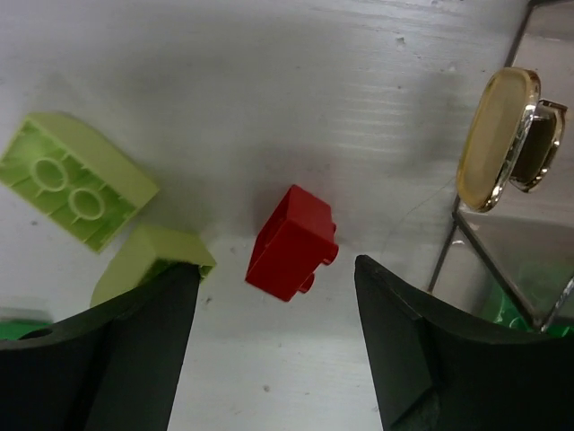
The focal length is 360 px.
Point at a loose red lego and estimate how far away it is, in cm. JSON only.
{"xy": [291, 242], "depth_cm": 12.4}
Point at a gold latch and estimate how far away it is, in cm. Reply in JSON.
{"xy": [498, 139], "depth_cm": 9.4}
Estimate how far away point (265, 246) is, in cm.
12.7
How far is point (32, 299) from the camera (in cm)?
18.5
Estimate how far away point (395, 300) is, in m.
0.094
